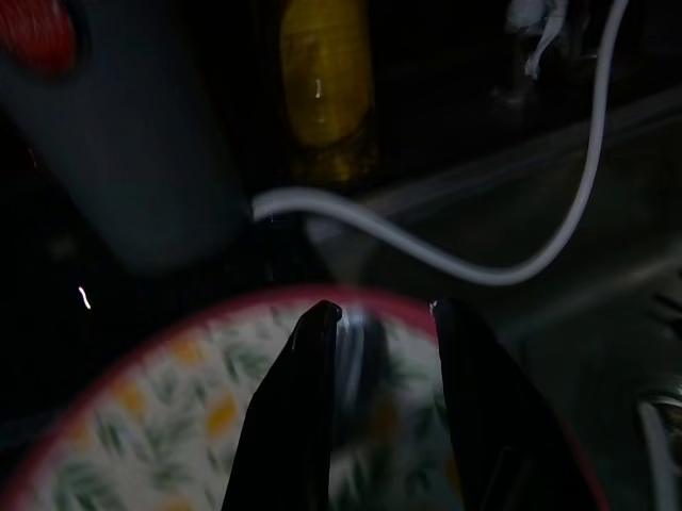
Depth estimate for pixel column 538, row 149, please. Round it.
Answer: 41 centimetres
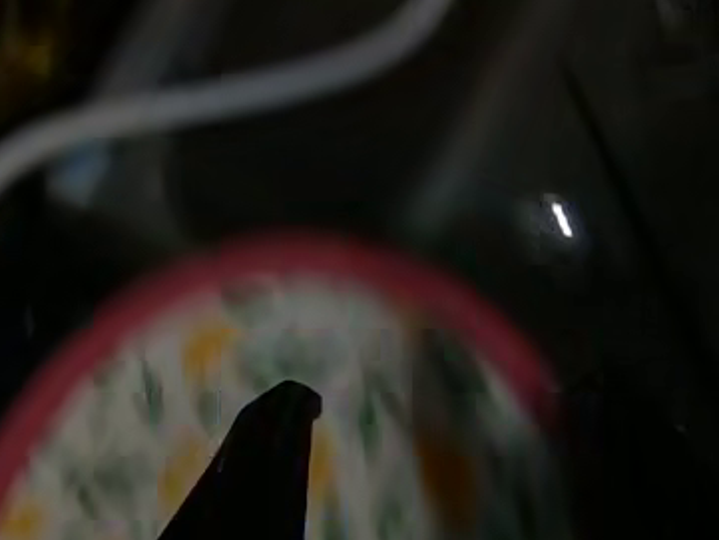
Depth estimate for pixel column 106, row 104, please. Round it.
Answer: 35 centimetres
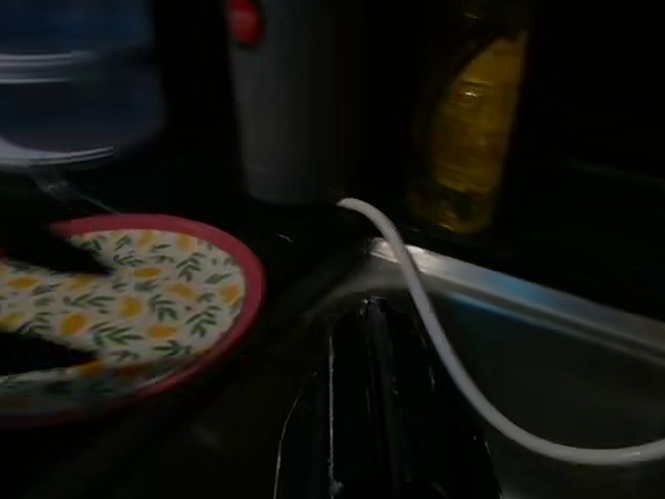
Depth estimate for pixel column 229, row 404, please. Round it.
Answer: 35 centimetres
